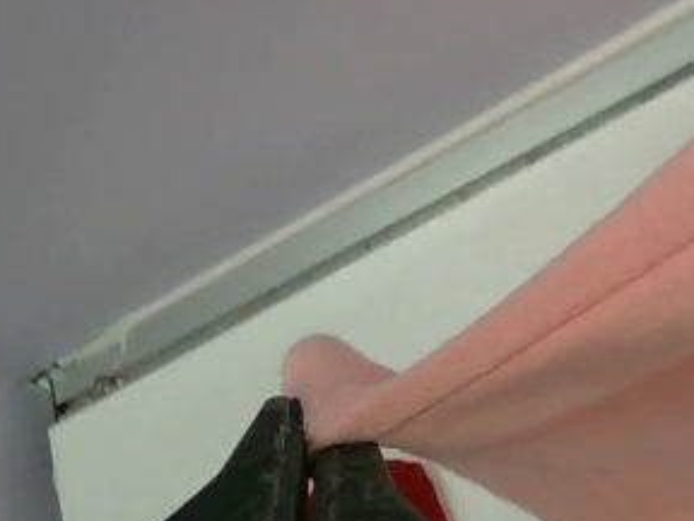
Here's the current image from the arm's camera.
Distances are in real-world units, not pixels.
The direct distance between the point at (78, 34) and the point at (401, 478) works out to 22.3cm.
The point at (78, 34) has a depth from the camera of 35.3cm.
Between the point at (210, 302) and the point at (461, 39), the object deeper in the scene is the point at (210, 302).
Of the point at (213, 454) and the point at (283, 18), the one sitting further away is the point at (213, 454).
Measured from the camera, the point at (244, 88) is 40.6cm away.
